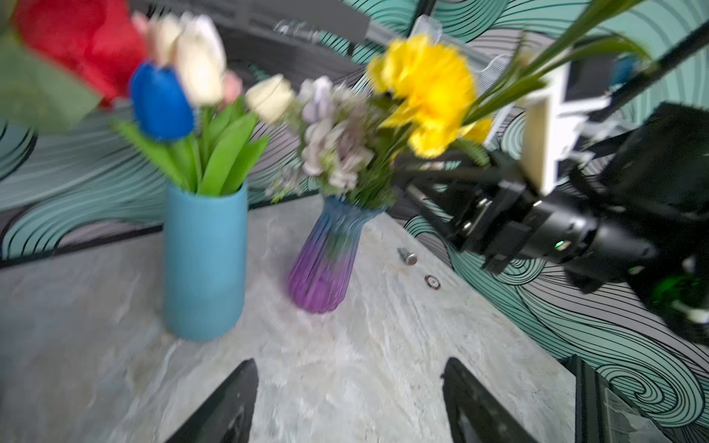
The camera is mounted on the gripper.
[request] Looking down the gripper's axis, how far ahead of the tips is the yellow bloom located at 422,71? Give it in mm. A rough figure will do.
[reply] 109 millimeters.
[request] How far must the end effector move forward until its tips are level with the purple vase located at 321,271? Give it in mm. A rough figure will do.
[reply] 251 millimeters.
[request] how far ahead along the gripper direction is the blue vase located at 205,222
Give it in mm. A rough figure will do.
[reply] 152 millimeters.
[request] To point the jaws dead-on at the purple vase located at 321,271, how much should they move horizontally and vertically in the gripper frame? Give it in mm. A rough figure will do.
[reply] Left by 44 millimeters, then down by 144 millimeters.
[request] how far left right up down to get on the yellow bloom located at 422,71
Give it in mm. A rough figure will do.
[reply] Right by 43 millimeters, then up by 98 millimeters.
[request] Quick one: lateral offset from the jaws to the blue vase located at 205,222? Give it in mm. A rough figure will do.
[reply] Left by 138 millimeters.
